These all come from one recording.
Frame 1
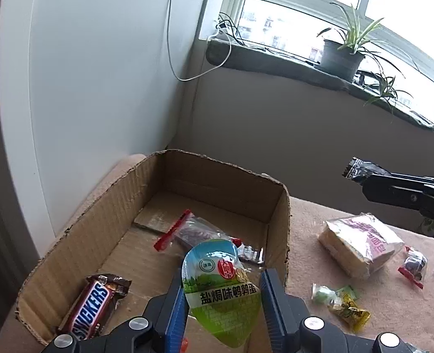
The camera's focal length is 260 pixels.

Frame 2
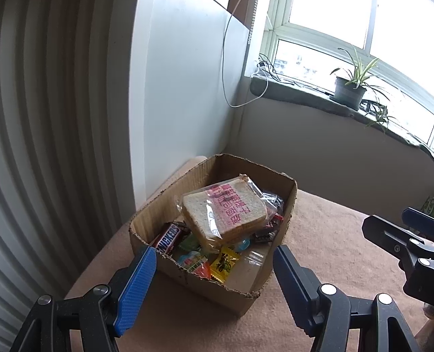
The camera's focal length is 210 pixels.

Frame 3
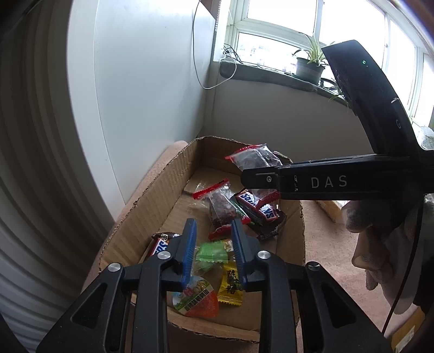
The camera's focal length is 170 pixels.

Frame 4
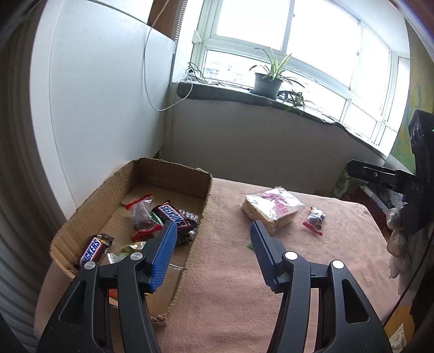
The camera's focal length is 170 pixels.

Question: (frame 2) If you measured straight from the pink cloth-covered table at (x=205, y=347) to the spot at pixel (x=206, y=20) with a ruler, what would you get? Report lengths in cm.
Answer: About 53.9 centimeters, straight-line.

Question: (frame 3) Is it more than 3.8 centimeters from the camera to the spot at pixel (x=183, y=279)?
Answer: Yes

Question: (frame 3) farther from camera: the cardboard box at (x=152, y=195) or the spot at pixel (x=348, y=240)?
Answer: The spot at pixel (x=348, y=240) is farther.

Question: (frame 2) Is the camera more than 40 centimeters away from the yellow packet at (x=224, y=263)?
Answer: No

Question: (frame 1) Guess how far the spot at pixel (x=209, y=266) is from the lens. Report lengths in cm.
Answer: The camera is 10.9 centimeters from the spot at pixel (x=209, y=266).

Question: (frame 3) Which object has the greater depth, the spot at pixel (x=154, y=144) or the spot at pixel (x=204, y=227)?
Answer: The spot at pixel (x=154, y=144).

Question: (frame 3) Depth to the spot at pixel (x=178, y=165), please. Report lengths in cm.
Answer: Its depth is about 23.3 centimeters.

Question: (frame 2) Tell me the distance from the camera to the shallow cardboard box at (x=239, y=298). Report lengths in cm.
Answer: Around 17.5 centimeters.

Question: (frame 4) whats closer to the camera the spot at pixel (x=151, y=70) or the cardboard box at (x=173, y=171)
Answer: The cardboard box at (x=173, y=171), it seems.

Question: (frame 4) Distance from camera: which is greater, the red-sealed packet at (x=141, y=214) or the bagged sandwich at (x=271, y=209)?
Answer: I'd go with the bagged sandwich.

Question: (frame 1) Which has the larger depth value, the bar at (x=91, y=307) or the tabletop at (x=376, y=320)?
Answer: The tabletop is farther.

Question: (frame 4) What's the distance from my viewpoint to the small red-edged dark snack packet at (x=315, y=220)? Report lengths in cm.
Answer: Looks like 31.4 centimeters.

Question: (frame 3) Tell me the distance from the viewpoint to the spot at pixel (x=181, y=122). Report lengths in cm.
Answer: The spot at pixel (x=181, y=122) sits about 44.5 centimeters away.

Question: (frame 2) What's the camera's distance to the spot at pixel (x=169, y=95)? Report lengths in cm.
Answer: That's 33.8 centimeters.

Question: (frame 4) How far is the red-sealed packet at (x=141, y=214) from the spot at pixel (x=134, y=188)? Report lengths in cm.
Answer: approx 10.7 centimeters

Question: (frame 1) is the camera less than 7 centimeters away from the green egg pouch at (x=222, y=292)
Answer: No

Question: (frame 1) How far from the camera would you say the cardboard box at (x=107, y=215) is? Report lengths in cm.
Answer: The cardboard box at (x=107, y=215) sits about 22.7 centimeters away.

